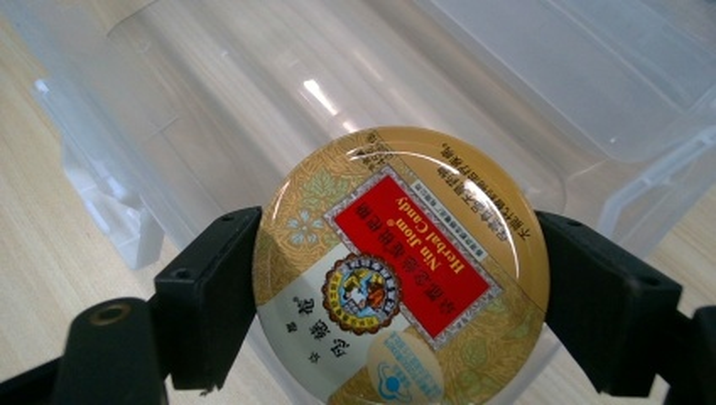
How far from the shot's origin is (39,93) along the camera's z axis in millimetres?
136

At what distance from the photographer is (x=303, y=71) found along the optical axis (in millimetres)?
256

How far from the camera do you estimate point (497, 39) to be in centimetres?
26.5

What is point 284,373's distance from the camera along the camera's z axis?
20.2 cm

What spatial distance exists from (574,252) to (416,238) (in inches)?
1.30

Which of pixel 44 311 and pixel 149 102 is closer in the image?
pixel 44 311

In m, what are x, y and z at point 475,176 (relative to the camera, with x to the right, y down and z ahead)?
(0.026, -0.006, 0.082)

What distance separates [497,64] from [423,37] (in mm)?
56

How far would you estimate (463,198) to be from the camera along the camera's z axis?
8.2 centimetres

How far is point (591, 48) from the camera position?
0.867 feet

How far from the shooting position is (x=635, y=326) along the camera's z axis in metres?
0.063

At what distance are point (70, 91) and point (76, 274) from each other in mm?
129

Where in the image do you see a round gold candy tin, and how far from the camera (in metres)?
(397, 272), 0.080 metres

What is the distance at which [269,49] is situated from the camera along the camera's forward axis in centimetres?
26.1

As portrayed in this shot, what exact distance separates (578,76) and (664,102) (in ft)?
0.198

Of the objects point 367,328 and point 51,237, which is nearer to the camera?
point 367,328

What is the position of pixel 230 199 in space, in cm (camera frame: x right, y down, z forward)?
(-7.9, -0.1, 23.0)

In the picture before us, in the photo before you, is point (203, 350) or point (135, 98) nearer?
point (203, 350)
